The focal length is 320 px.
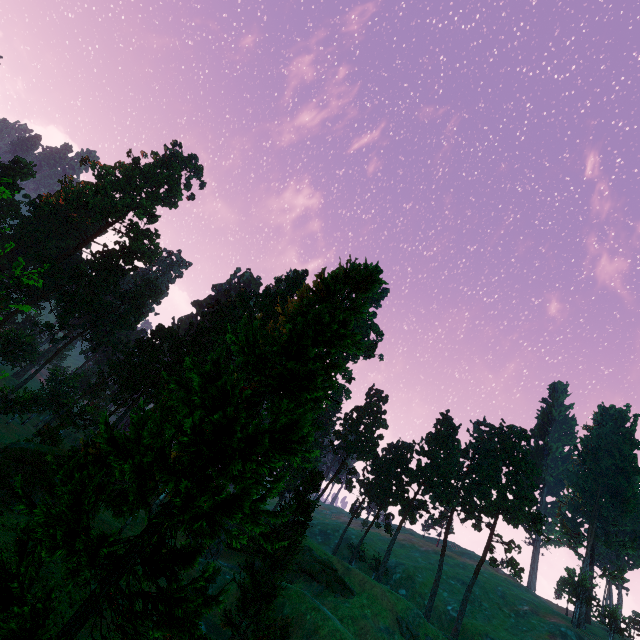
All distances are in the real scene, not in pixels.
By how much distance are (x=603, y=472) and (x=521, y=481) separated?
120ft

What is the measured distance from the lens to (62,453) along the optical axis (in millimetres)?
28406

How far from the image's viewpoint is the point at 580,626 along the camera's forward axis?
6000cm

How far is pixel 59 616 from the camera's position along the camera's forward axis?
19.6 m

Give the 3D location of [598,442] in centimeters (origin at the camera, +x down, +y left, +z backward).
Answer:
(2943, -6691, -7688)

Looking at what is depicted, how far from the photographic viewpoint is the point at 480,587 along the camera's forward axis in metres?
64.0

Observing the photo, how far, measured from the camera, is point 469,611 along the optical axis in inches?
2191

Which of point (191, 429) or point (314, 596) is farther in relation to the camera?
point (314, 596)

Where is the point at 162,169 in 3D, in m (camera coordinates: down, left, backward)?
(-29.69, 31.07, -63.12)

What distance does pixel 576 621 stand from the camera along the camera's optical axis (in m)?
57.5

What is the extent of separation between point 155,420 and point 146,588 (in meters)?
24.1

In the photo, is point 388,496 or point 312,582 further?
point 388,496

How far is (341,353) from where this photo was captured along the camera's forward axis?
55.2 m

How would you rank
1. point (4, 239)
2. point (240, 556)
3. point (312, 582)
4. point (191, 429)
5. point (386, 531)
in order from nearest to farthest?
point (191, 429) < point (312, 582) < point (240, 556) < point (386, 531) < point (4, 239)

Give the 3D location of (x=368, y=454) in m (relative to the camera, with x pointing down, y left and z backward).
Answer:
(24.73, -8.92, -58.84)

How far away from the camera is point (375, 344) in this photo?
2360 inches

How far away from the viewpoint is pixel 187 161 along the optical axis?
67.2m

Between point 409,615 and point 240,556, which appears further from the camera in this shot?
point 240,556

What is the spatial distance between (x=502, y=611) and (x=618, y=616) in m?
19.4

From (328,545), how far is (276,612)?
38796mm

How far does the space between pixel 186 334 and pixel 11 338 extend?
26.1m

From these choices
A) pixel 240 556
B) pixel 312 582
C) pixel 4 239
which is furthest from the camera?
pixel 4 239

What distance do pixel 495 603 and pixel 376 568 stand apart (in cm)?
2447
